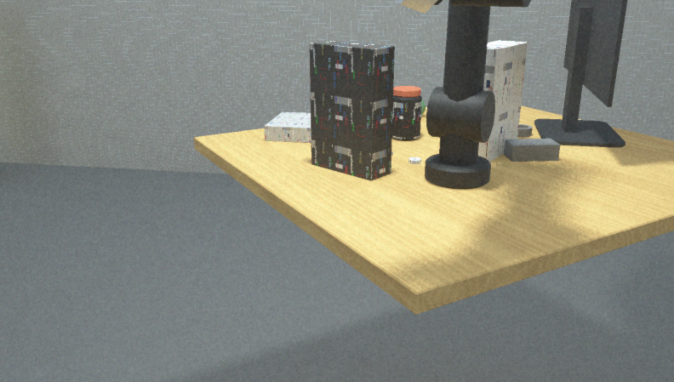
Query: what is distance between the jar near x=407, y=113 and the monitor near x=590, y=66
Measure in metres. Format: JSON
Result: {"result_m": 0.39}
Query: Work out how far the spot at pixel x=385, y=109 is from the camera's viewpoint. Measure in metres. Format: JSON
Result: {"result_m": 1.07}
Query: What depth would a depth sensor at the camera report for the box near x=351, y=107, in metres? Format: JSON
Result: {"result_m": 1.07}
